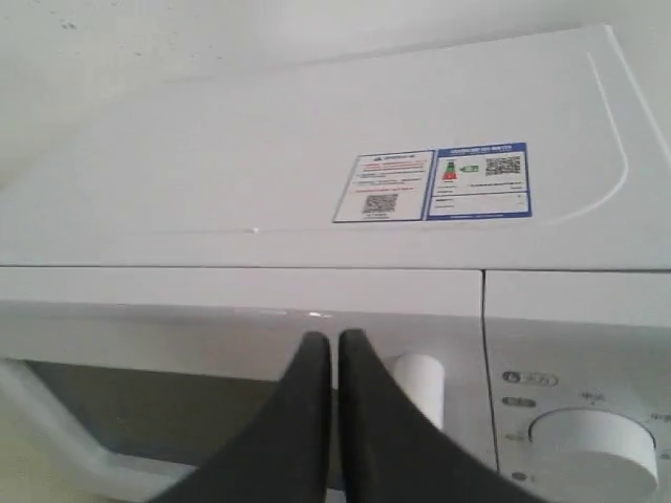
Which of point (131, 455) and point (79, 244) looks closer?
point (79, 244)

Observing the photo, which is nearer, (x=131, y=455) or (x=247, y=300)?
(x=247, y=300)

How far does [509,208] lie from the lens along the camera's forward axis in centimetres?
23.1

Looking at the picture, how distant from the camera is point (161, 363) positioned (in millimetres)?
264

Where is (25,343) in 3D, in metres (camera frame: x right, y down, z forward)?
(-0.171, 0.063, 0.289)

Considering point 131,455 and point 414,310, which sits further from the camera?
point 131,455

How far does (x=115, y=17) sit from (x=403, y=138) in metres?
0.360

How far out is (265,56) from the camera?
1.622ft

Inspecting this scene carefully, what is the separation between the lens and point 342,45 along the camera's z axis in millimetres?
466

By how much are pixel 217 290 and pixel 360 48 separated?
0.306 metres

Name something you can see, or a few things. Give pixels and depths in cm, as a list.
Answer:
- sticker (436, 187): 25.8 cm
- handle (418, 387): 19.6 cm

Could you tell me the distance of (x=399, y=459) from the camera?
0.222 feet

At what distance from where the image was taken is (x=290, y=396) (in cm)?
8.6

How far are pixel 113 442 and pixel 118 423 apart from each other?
41 millimetres

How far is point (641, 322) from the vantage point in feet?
0.564

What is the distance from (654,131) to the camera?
253 millimetres

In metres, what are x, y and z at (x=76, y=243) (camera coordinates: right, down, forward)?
(-0.150, 0.008, 0.301)

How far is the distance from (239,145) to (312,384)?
290 millimetres
